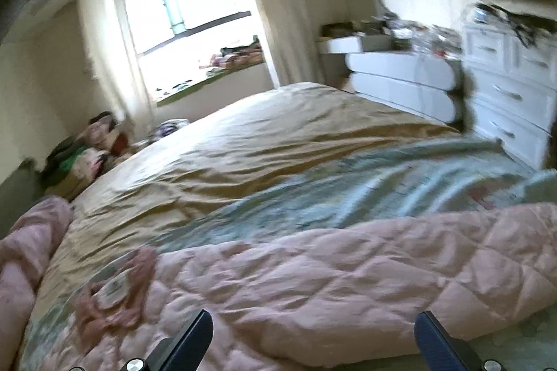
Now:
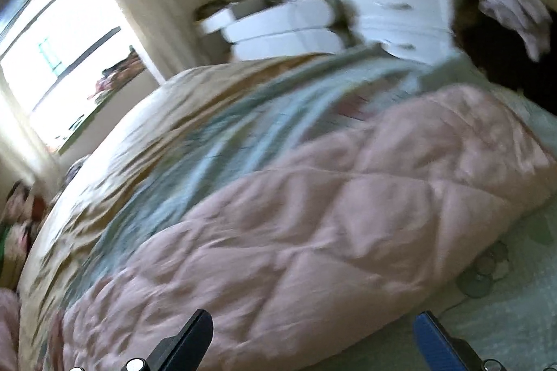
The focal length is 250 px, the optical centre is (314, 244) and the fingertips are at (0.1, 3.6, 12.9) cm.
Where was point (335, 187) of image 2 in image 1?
[471, 250]
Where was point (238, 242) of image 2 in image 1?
[411, 262]
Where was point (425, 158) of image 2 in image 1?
[521, 250]
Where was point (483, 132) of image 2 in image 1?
[555, 243]
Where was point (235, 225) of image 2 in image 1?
[406, 250]
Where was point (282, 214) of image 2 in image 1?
[440, 255]
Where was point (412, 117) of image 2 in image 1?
[518, 220]
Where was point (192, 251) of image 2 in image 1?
[372, 256]
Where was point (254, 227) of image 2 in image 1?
[420, 256]
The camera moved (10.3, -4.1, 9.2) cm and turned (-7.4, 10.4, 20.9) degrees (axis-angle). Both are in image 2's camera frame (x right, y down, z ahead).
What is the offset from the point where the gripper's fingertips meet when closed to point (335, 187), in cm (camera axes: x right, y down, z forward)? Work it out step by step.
Match in image 1: (471, 250)
Lens distortion: too large to triangulate
Estimated depth ≈ 17.4 cm
Right of the camera = (x − centre x) × depth ÷ focal length = (335 − 314) × 17.4 ÷ 250 = 1.5 cm
Down from the camera = (y − centre y) × depth ÷ focal length = (187 − 244) × 17.4 ÷ 250 = -4.0 cm
From the fingertips = (right, down, depth) − fingertips = (1.5, -4.0, 17.4) − (0.1, 3.6, 12.9) = (1.4, -7.6, 4.5) cm
Between the fingers? no
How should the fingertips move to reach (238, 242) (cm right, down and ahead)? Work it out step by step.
Match in image 1: (411, 262)
Lens distortion: too large to triangulate
Estimated depth ≈ 16.6 cm
Right of the camera ≈ -5.2 cm
Down from the camera ≈ -0.1 cm
From the fingertips = (right, down, depth) − fingertips = (-5.2, -0.1, 16.6) − (0.1, 3.6, 12.9) = (-5.3, -3.7, 3.7) cm
Between the fingers? no
